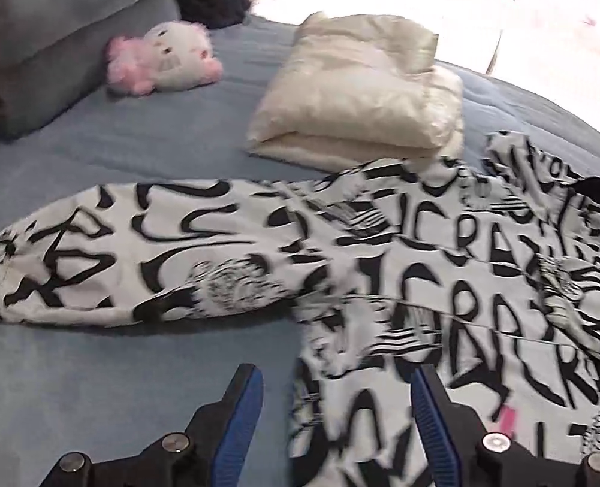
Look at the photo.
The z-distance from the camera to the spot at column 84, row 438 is 0.213 m.
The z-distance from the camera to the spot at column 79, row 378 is 0.248 m.
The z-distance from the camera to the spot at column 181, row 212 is 0.413 m.
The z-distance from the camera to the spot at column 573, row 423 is 0.249 m.
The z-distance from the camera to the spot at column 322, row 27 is 0.617 m.
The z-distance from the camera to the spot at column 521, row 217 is 0.514 m.
